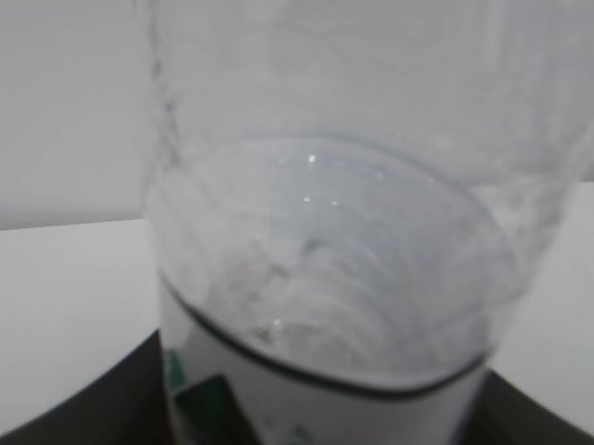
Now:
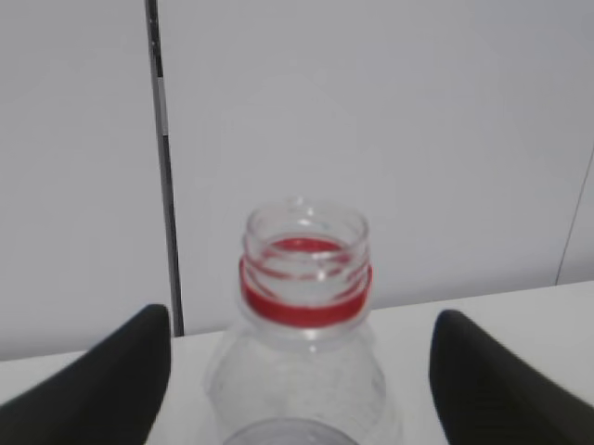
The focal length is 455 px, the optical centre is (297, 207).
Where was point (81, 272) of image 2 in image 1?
[45, 144]
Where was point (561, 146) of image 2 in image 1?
out of view
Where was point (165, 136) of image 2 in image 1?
out of view
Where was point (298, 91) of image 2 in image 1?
out of view
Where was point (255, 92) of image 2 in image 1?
out of view
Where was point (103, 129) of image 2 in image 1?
out of view
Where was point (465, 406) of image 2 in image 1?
on the gripper
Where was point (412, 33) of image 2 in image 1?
out of view
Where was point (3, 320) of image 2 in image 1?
out of view
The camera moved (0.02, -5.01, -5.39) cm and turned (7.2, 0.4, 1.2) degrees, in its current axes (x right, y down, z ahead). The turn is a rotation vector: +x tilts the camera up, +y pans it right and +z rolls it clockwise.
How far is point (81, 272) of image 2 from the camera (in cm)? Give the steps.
Match in image 1: (45, 144)
Lens distortion: small
Without the rotation = (45, 144) rotated by (-7.2, -0.4, -1.2) degrees = (42, 207)
Parallax in y = 207 - 272 = -65 px
Pixels from centre = 207 - 207 = 0 px
Depth = (focal length * move down - pixels from centre * move ahead) / parallax = (455 * (-5.01) - 0 * (-5.39)) / (-65) = (-2279.55 - 0) / (-65) = -2279.55 / (-65) = 35.1 cm
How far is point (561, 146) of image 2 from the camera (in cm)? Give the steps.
Match in image 1: out of view, so can't triangulate
Estimated depth ≈ 42.7 cm
